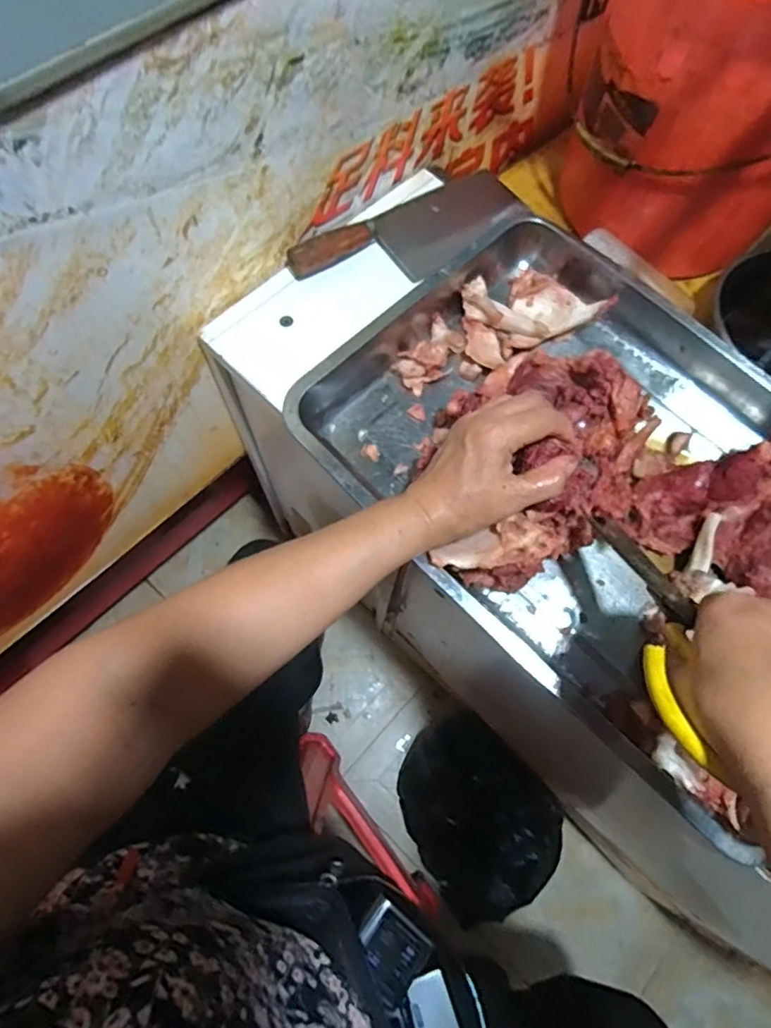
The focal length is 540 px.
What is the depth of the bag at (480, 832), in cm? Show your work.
Edges: (429, 723), (531, 903)
Actual size: about 35.3 cm
Apparent size = sqrt((531 - 429)^2 + (903 - 723)^2) = 207 px
Distance = focal length * actual size / apparent size = 540 * 35.3 / 207 = 92.1 cm
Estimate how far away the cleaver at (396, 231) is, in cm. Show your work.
Edges: (296, 278), (510, 192)
Actual size: about 25.4 cm
Apparent size = sqrt((510 - 296)^2 + (278 - 192)^2) = 231 px
Distance = focal length * actual size / apparent size = 540 * 25.4 / 231 = 59.4 cm
